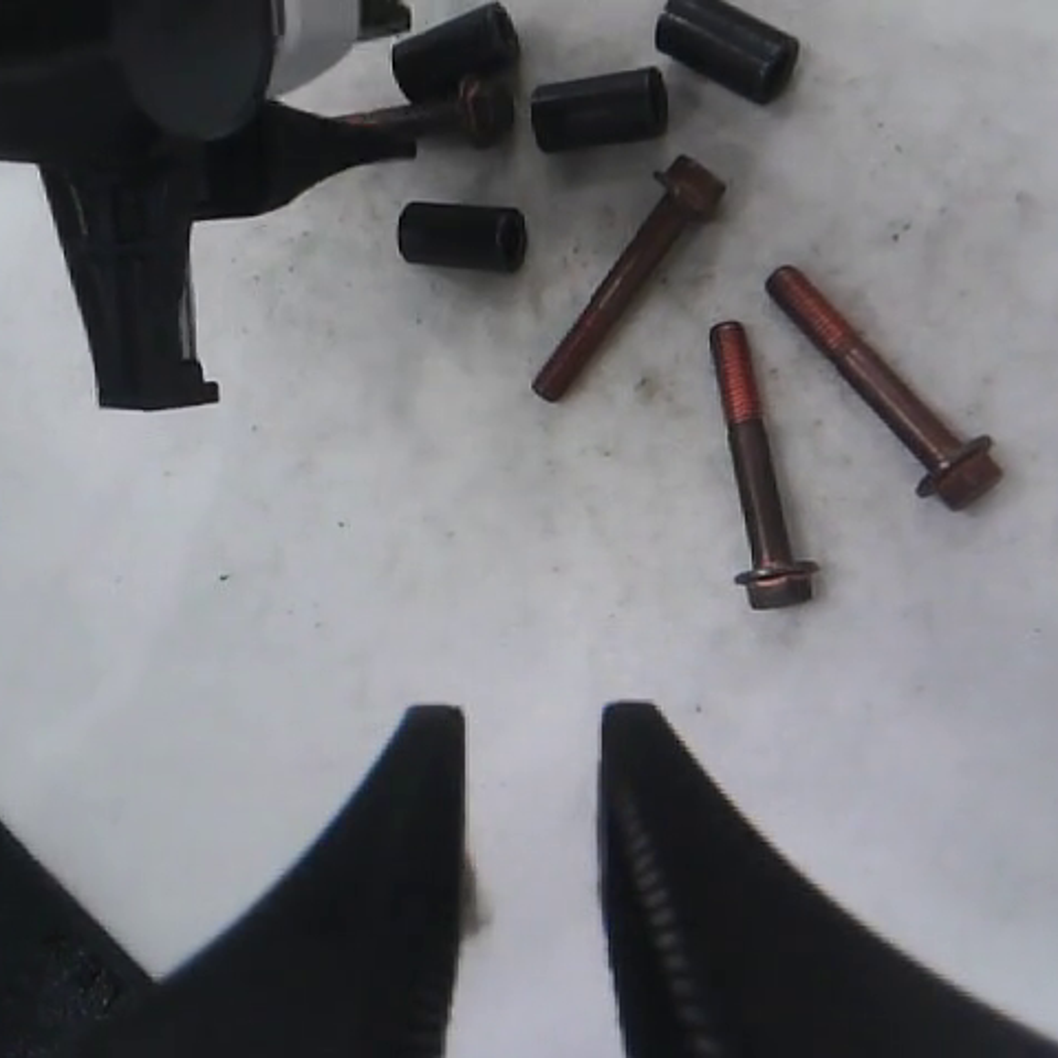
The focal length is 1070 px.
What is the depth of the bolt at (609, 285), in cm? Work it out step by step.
Real size ≈ 6.9 cm
Endpoints: (540, 371), (704, 169)
Size in pixels = √((704 − 540)² + (371 − 169)²) = 260 px
Distance from the camera = focal length × real size / size in pixels = 1070 × 6.9 / 260 = 28.4 cm
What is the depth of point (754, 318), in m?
0.28
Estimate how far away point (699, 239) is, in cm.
29.0
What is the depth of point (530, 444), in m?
0.31
